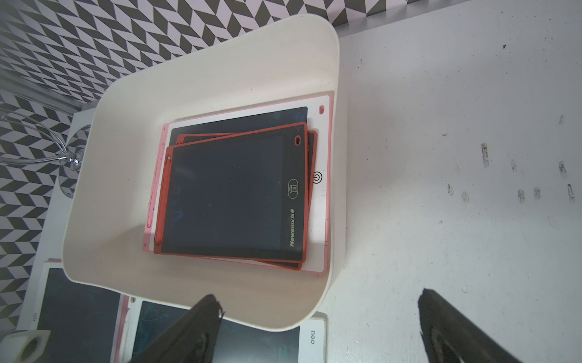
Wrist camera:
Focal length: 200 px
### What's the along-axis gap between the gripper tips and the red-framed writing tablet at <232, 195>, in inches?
6.2 inches

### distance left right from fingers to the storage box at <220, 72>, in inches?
left 4.0 inches

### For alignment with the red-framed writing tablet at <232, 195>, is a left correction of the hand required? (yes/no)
yes

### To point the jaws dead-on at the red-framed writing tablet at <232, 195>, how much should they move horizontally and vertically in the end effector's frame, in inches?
left 3.2 inches, down 1.3 inches

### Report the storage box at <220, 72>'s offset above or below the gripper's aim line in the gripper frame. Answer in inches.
up 3.7 inches

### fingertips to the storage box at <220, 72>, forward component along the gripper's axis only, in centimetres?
22.6 centimetres

